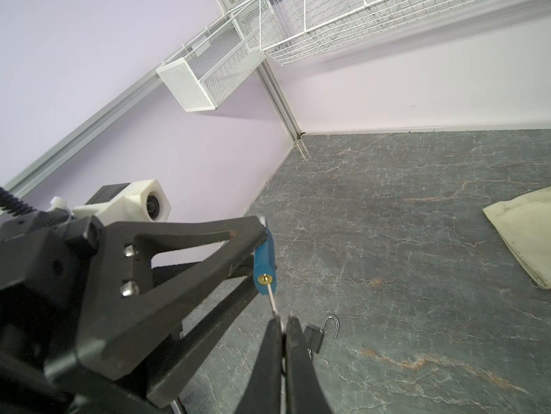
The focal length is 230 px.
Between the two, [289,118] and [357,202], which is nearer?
[357,202]

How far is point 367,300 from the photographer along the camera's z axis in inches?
14.98

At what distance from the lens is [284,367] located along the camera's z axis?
72mm

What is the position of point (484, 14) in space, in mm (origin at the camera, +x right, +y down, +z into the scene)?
(349, -301, 366)

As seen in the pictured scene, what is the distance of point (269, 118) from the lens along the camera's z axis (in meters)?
0.778

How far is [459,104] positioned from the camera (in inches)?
18.82

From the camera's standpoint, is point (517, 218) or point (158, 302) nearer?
point (158, 302)

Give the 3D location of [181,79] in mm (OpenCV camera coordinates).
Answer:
(-193, -247, 475)

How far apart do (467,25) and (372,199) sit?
0.327 meters

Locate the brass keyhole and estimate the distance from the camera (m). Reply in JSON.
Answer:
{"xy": [265, 278], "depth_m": 0.122}

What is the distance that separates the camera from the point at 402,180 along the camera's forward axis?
0.482 m

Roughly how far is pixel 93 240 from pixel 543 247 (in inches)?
18.91

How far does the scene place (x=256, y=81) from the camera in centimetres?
72.5

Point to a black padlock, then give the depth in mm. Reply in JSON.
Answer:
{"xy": [314, 338], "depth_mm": 380}

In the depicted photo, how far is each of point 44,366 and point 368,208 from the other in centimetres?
49.1

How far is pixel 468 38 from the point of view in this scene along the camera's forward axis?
398 mm

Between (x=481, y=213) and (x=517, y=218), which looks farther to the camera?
(x=481, y=213)

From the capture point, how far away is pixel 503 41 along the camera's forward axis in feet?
1.229

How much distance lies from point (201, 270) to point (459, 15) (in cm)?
56.5

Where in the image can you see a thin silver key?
(272, 299)
